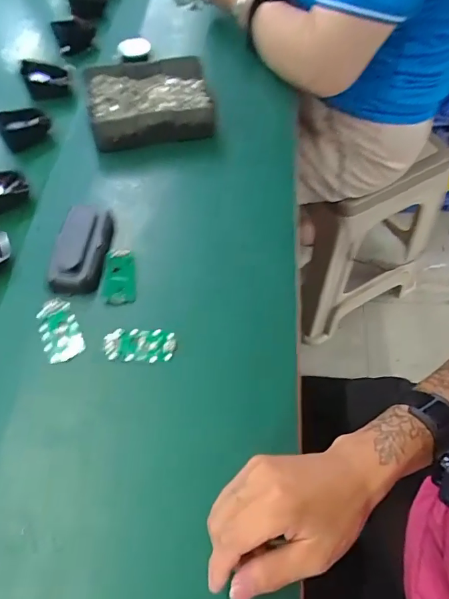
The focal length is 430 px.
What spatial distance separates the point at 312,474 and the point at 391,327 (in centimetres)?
103.8

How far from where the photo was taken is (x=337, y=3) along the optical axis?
56.8cm

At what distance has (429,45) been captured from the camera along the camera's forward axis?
0.650m

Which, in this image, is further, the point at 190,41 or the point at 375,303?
the point at 375,303

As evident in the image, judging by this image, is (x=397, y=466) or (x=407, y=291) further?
(x=407, y=291)

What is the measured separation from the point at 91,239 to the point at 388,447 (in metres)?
0.336

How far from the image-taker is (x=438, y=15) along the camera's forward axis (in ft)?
1.999

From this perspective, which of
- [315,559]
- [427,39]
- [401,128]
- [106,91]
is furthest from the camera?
[401,128]

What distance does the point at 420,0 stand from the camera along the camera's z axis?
571 millimetres

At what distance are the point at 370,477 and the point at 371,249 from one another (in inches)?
44.44

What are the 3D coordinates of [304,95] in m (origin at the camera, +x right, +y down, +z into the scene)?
(0.130, -0.332, 0.703)

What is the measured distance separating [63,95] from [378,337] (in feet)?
3.290

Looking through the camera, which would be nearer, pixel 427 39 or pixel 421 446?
pixel 421 446

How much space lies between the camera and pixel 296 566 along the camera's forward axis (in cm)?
28.1

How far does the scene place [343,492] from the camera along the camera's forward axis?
296 millimetres

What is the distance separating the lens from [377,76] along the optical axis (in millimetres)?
645

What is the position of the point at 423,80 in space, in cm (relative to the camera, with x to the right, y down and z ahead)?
(32.1, -35.3, 69.8)

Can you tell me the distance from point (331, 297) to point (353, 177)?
13.70 inches

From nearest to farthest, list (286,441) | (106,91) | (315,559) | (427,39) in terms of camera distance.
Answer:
1. (315,559)
2. (106,91)
3. (427,39)
4. (286,441)

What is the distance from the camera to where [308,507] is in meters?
0.278

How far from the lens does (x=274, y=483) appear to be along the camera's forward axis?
28.9cm

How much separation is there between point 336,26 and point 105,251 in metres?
0.498

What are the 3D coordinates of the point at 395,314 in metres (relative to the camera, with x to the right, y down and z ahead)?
(0.499, 0.044, 1.263)
